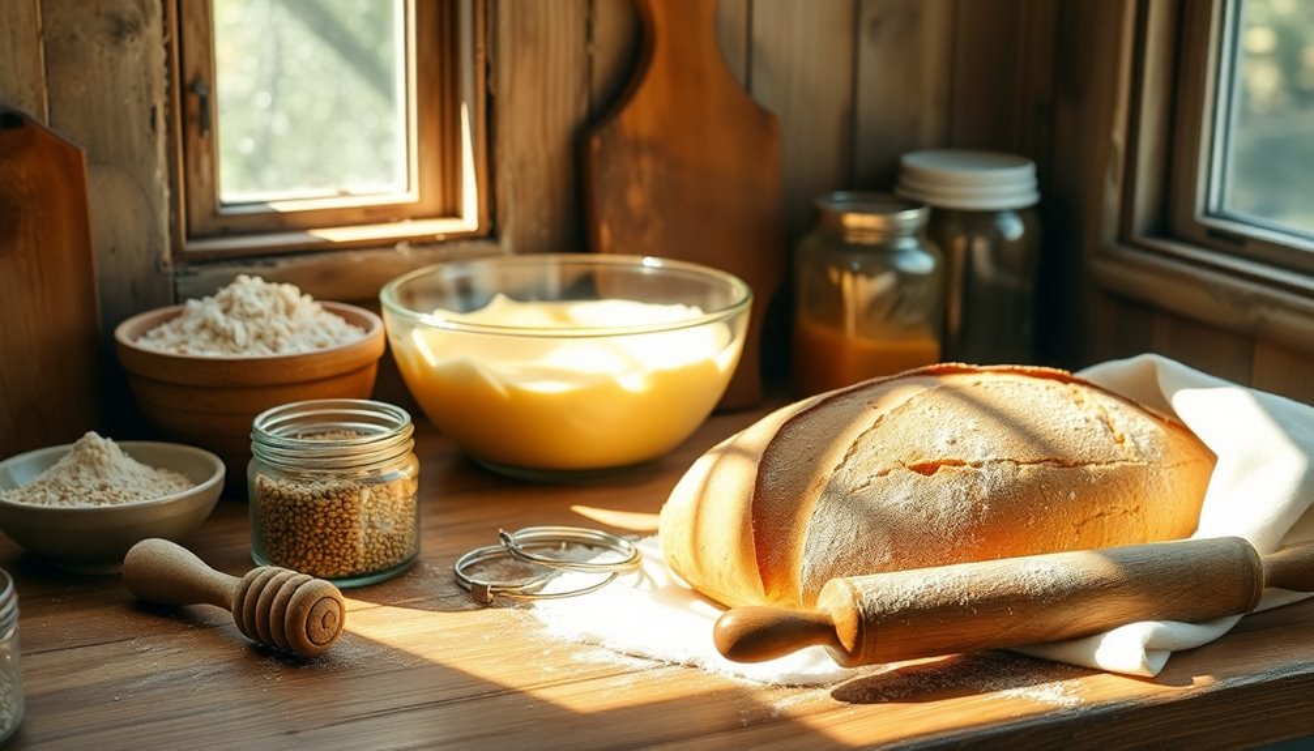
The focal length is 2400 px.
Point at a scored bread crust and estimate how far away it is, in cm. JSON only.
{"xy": [926, 482], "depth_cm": 130.2}
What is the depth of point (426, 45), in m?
1.61
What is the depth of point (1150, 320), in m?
1.66
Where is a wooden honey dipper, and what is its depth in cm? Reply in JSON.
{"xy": [247, 596], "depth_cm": 125.2}
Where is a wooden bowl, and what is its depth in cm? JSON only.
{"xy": [240, 382], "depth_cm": 142.7}
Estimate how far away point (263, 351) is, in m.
1.45
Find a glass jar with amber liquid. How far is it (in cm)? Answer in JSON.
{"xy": [865, 291], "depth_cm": 162.2}
